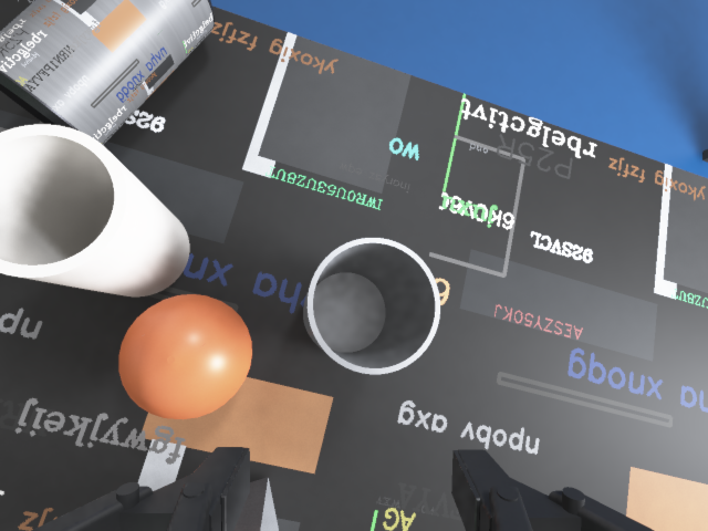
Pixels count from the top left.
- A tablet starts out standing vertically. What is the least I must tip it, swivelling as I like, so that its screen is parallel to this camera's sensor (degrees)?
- 77°
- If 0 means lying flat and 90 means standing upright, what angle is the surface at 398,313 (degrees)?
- 89°
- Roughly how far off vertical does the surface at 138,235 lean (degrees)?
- 0°
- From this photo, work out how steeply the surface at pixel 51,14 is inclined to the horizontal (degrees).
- 5°
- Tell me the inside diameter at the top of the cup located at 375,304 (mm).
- 56 millimeters
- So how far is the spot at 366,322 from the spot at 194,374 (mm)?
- 113 millimeters
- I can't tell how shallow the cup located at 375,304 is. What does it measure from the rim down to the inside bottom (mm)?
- 87 millimeters
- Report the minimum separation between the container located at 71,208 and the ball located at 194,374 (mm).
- 14 millimeters
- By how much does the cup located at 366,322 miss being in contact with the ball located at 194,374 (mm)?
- 32 millimeters
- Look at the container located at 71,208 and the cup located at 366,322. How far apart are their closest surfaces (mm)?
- 79 millimeters
